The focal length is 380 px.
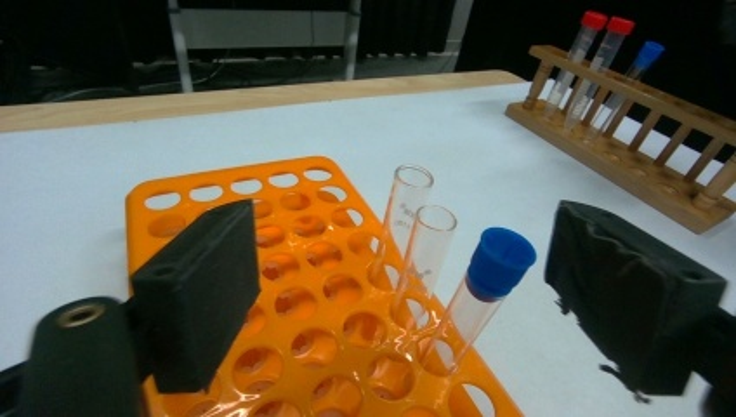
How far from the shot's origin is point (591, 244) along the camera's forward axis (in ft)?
0.257

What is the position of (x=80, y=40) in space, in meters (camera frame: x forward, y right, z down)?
(1.399, -1.076, -0.631)

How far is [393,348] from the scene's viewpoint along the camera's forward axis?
0.154 m

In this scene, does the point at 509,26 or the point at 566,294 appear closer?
the point at 566,294

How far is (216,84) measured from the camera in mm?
1819

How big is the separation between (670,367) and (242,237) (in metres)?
0.087

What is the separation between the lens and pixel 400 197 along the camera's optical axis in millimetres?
148

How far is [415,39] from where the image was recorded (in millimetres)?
2458

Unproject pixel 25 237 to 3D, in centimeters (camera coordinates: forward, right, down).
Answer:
(23.1, -21.2, 1.7)

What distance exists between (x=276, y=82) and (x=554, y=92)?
173.0 cm

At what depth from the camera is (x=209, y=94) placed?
1.485ft

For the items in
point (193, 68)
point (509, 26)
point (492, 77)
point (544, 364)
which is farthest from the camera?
point (193, 68)

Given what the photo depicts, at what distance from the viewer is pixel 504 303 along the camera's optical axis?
0.244 m

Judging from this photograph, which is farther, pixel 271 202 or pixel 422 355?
pixel 271 202

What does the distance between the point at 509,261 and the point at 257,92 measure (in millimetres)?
440

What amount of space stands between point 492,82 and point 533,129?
0.211m

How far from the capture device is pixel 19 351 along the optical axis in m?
0.181

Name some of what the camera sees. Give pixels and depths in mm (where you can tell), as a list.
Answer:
- blue-capped tube (485, 287): 114 mm
- rack (261, 200)
